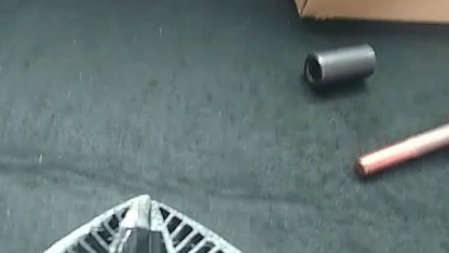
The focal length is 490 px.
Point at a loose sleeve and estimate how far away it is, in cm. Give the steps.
Location: (341, 65)
Endpoints: (302, 75), (376, 62)
Span in the image = sqrt((376 - 302)^2 + (75 - 62)^2) = 75 px
Real span: about 3.8 cm
Distance = focal length * real span / span in the image = 490 * 3.8 / 75 = 24.8 cm
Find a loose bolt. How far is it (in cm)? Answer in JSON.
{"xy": [424, 142], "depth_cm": 23.4}
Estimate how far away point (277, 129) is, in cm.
23.5
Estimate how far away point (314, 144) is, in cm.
23.4
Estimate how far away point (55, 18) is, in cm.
25.0
